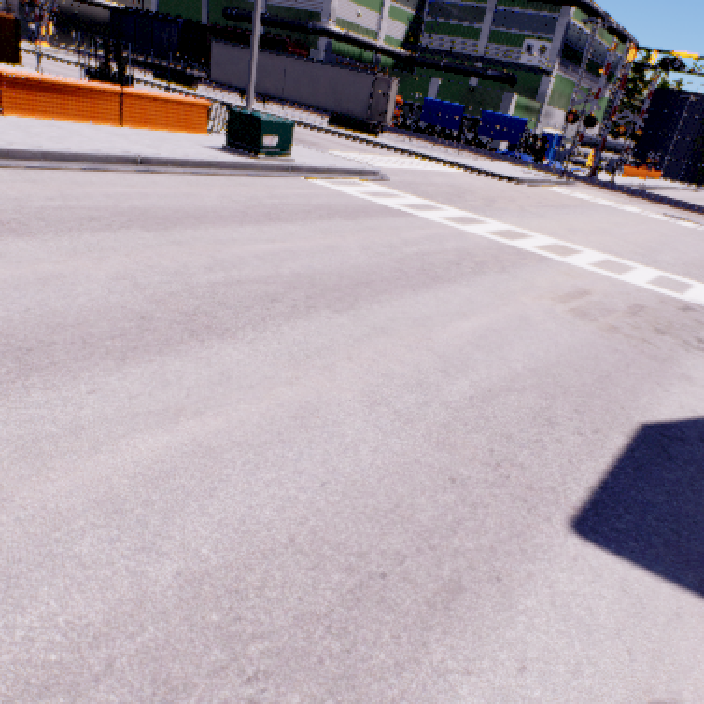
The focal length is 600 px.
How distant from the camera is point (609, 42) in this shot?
7243 cm

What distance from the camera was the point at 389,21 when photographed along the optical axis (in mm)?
65444

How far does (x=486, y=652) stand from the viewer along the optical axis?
2.99 metres

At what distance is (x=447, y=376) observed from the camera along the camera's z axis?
641 cm

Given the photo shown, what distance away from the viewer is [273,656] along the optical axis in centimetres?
279

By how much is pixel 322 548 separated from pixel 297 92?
43767 mm

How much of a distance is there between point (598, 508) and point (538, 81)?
6800cm

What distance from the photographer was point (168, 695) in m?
2.52

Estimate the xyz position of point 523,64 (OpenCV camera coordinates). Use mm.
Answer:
(17010, -27663, 61078)

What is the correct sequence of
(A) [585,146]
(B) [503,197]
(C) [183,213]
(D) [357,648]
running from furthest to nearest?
(A) [585,146] > (B) [503,197] > (C) [183,213] > (D) [357,648]

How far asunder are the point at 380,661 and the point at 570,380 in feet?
16.2

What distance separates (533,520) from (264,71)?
1807 inches

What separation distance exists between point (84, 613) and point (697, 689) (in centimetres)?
323

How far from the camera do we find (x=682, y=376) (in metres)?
7.82

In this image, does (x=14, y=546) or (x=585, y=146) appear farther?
(x=585, y=146)

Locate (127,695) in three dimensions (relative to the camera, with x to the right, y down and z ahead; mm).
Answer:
(-968, 1496, 2499)

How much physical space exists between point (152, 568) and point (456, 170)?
101 feet

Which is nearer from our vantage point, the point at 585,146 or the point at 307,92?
the point at 307,92

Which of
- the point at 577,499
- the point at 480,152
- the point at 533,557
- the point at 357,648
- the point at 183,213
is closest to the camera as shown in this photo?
the point at 357,648

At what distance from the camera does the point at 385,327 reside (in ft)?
24.6

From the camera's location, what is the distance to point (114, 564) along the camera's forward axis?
3.19m

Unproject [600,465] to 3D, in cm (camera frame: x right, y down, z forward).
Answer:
(222, 103, 512)

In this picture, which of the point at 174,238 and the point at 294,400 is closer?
the point at 294,400
